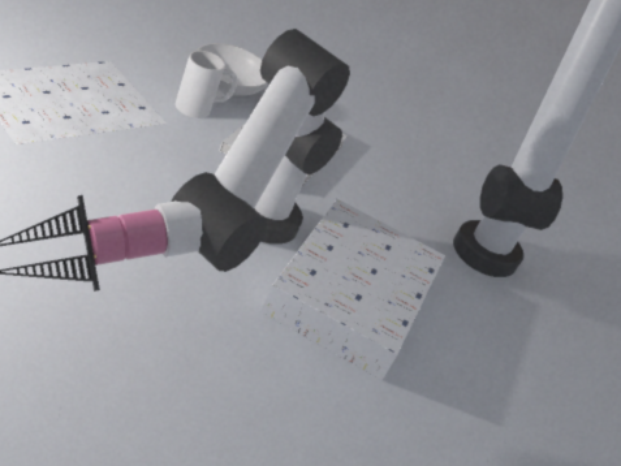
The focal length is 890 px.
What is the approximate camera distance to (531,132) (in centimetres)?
148.4

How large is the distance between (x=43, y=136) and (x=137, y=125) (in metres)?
0.182

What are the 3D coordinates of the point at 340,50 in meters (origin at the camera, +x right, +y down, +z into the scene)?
(0.066, -0.419, 2.077)

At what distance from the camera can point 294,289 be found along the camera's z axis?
127.8cm

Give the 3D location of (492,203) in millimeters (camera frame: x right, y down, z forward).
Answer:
(299, -48, 1524)

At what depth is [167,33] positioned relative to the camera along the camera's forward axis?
1.862 meters

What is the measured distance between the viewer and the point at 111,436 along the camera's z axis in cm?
103.9

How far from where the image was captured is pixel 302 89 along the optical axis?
3.936ft

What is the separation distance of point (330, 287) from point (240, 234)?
28.8 cm

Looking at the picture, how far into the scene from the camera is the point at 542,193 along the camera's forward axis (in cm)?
150.5

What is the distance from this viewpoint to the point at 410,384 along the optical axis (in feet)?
4.251

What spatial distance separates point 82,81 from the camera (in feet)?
5.280

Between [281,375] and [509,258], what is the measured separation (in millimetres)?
541

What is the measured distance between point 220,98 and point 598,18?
0.658 metres

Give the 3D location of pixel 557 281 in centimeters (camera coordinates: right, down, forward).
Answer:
(43.3, 8.7, 163.7)

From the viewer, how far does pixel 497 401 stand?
1334mm
